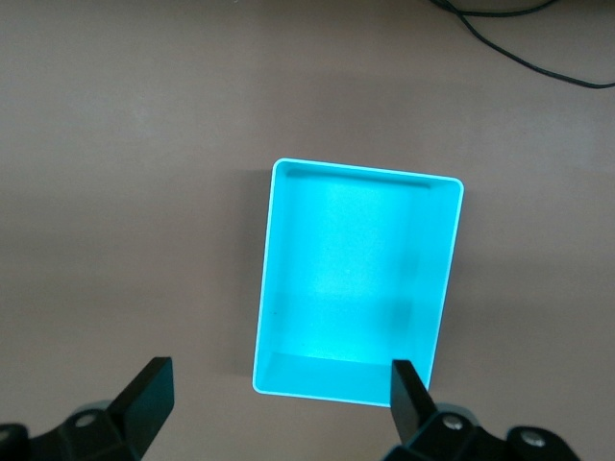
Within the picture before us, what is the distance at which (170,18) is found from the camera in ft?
1.78

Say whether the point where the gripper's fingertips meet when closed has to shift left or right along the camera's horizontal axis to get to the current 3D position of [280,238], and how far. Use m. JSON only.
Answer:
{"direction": "left", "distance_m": 0.036}

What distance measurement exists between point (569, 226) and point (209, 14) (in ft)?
2.08

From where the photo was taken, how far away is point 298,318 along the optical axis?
59.9 centimetres

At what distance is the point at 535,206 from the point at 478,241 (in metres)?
0.10

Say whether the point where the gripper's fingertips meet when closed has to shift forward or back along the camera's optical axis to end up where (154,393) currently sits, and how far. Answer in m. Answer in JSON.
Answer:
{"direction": "back", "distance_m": 0.033}

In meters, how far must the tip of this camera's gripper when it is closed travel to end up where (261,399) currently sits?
0.51

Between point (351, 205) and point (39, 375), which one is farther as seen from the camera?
point (39, 375)

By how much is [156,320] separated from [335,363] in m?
0.30

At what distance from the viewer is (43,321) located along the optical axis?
60.9 centimetres

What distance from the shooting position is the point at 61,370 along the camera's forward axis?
0.62m

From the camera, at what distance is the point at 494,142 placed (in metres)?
0.56

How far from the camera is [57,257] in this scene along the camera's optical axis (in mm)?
594

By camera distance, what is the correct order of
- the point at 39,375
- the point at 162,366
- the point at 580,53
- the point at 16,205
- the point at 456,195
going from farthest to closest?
the point at 39,375 > the point at 16,205 > the point at 580,53 > the point at 456,195 > the point at 162,366

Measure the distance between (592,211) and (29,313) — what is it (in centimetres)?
91.9

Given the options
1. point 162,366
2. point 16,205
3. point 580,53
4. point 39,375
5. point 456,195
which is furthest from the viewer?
point 39,375

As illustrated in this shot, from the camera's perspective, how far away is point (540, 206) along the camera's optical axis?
1.881 ft

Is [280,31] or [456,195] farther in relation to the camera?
[280,31]

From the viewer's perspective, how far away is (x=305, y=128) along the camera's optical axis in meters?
0.56

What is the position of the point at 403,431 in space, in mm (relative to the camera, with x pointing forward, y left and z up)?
(128, -32, -69)

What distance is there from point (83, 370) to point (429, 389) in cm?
58.1

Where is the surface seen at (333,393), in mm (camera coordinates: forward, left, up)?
(517, -34, -225)

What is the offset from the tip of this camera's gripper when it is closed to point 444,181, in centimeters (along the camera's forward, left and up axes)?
(32.7, -18.9, 12.6)

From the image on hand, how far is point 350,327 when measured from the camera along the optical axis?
1.967 ft

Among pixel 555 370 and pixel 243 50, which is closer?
pixel 243 50

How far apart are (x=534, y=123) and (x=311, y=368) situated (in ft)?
1.66

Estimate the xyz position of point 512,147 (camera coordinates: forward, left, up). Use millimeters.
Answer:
(562, -309, 129)
